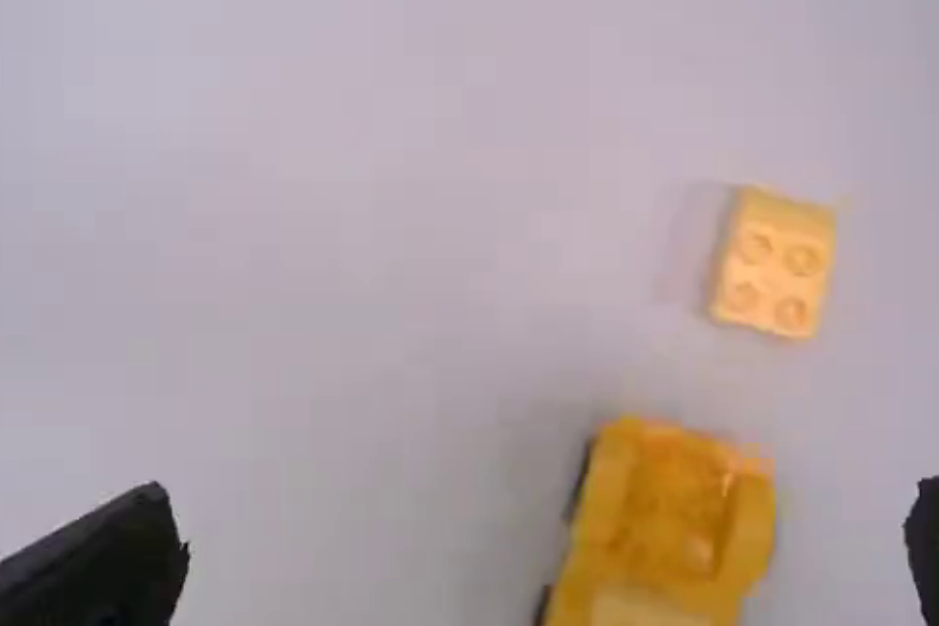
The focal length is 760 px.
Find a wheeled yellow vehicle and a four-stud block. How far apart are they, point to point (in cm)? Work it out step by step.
Wheeled yellow vehicle: at (663, 541), depth ≈ 20.6 cm
Four-stud block: at (773, 263), depth ≈ 22.2 cm
Gap in the image plane ≈ 8.4 cm
Depth gap = 22.2 − 20.6 = 1.6 cm
Distance = √(gap in the image plane² + depth gap²) = √(8.4² + 1.6²) = 8.6 cm
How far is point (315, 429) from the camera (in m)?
0.241
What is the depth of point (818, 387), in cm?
23.6
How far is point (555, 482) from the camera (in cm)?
23.6
